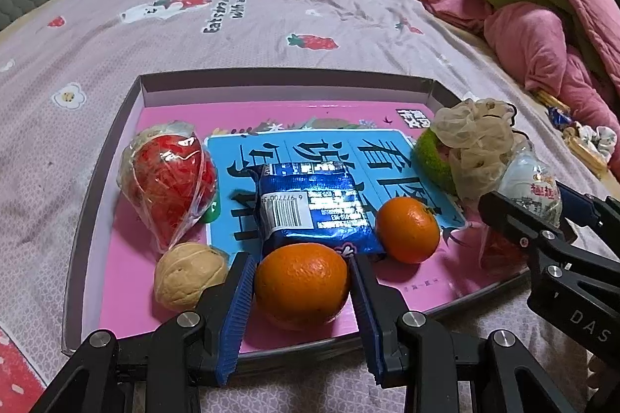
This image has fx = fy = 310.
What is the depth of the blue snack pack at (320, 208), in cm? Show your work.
Real size ≈ 5.5 cm
Endpoints: (255, 210), (363, 207)
Apparent size = √((363 − 255)² + (210 − 207)²) = 108 px
Depth = focal length × real size ÷ apparent size = 310 × 5.5 ÷ 108 = 15.8 cm
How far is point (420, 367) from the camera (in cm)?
5.9
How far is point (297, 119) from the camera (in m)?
0.251
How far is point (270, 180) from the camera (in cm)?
15.6
